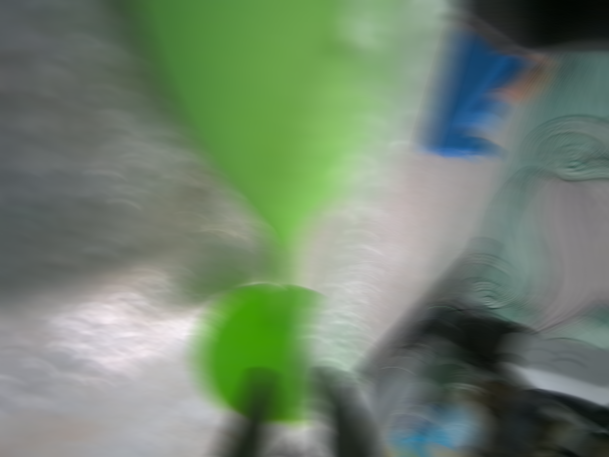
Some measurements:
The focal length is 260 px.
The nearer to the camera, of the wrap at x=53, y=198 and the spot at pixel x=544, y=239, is the wrap at x=53, y=198.
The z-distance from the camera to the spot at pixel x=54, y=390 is 10.1 cm.
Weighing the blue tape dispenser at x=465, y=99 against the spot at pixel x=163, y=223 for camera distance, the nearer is the spot at pixel x=163, y=223.
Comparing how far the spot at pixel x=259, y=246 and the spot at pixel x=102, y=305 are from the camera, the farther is the spot at pixel x=259, y=246.
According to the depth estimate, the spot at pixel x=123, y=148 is 8.9 cm from the camera.
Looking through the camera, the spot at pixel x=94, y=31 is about 7.5 cm away.
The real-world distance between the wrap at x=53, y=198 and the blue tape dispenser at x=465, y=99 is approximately 26.4 cm.
